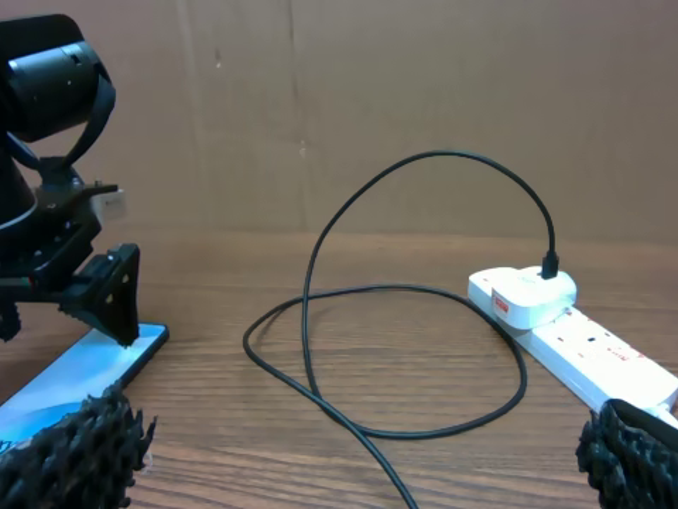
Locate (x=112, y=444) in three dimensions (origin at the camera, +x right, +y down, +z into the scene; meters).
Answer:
(-0.042, 0.036, 0.089)

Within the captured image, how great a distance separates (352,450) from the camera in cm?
31.0

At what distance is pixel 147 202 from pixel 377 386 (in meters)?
0.484

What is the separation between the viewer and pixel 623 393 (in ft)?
0.991

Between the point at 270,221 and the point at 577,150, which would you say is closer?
the point at 577,150

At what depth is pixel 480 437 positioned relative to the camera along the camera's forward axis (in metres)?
0.310

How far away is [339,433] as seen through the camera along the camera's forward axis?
0.325m

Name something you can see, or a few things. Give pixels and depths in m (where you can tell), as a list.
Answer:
- brown cardboard wall (493, 99): 0.539 m
- cable (321, 239)

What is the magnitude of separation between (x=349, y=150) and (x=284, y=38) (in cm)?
15.4

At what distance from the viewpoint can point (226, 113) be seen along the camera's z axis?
0.612 meters

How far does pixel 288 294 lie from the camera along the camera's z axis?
50.3 cm

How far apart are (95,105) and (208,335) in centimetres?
22.1

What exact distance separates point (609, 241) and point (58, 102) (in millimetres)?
600

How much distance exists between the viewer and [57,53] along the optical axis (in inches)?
11.62

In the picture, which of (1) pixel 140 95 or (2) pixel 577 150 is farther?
(1) pixel 140 95

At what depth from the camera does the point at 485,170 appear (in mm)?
577

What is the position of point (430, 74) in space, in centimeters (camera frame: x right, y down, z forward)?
(11.0, -21.7, 54.2)

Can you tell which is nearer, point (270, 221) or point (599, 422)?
point (599, 422)
